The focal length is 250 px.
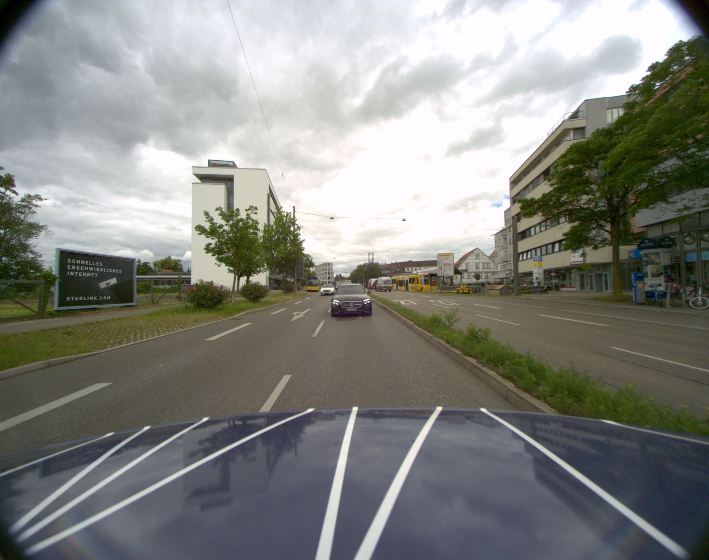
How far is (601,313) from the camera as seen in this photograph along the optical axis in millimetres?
12883

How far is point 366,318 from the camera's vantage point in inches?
444

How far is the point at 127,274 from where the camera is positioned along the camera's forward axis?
47.9 feet

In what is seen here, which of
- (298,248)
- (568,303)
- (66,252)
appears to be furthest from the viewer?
(298,248)

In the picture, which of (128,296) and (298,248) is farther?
(298,248)

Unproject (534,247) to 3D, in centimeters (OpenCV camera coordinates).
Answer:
(2997, -597, 4167)

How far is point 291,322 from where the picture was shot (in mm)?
10700

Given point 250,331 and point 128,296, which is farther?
point 128,296

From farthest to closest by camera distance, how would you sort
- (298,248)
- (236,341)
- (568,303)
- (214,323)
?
(298,248)
(568,303)
(214,323)
(236,341)

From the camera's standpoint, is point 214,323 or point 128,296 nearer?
point 214,323

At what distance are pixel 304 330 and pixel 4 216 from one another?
135 ft

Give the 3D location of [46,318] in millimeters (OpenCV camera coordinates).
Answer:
(-13562, 1565, 10923)

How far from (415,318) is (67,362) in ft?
30.3

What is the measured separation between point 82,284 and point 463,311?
19.7m

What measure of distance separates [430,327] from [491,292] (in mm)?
23568

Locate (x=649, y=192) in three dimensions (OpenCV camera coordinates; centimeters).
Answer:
(1516, -468, 1285)

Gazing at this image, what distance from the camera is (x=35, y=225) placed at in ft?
97.3

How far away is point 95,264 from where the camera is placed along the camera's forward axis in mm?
12904

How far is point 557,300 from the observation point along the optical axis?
18.7 metres

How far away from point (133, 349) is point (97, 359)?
888 millimetres

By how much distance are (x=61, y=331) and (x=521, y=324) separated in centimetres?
1680

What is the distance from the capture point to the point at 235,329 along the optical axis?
9466mm

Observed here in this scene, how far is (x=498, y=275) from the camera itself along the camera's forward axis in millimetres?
58045
